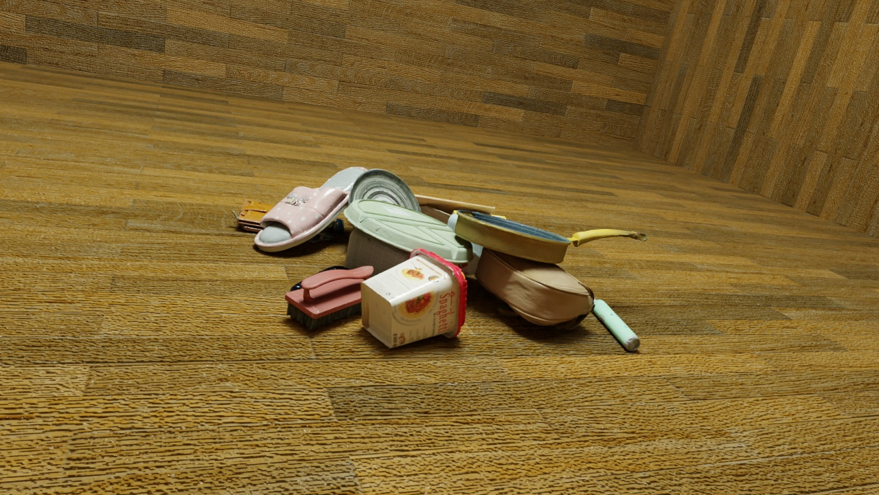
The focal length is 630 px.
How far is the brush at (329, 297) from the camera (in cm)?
90.7
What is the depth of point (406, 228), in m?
1.039
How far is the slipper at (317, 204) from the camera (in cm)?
116.5
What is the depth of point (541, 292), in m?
0.998
